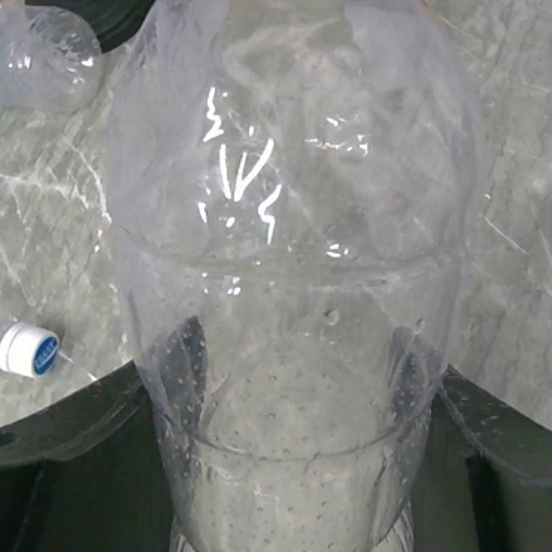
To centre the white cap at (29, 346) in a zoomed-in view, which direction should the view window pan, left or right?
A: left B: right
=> A
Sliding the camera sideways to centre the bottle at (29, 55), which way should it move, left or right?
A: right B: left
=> B
